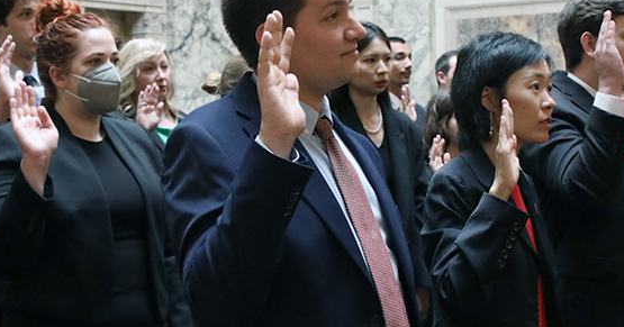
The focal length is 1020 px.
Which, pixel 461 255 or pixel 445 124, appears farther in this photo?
pixel 445 124

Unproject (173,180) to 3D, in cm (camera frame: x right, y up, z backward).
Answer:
(-26, -3, -188)

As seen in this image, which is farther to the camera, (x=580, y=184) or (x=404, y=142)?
(x=404, y=142)

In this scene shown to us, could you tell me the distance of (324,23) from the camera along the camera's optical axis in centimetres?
189

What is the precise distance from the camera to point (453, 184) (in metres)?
2.73

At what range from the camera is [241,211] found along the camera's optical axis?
5.37 ft

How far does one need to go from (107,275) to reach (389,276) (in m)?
1.08

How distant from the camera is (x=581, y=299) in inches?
121

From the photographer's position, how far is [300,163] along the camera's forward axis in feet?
5.70

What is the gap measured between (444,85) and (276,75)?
12.0 ft

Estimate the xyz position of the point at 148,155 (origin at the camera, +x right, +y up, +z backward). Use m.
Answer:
(-0.50, 0.02, -3.13)

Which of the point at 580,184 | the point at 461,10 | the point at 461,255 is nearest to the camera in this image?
the point at 461,255

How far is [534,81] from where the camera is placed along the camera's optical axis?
278 cm

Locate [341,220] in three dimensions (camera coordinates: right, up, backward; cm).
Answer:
(5, -11, -189)

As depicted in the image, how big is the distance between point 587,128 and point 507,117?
1.72ft

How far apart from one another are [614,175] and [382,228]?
3.57 ft

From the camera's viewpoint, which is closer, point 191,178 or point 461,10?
point 191,178

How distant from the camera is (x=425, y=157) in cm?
471

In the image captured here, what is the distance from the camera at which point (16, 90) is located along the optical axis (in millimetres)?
2516

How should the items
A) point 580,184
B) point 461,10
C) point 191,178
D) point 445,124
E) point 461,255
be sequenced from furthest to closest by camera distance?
point 461,10 > point 445,124 > point 580,184 > point 461,255 > point 191,178

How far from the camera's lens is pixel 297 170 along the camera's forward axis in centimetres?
166

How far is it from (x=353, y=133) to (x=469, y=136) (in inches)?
27.5

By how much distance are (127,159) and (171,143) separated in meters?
1.12
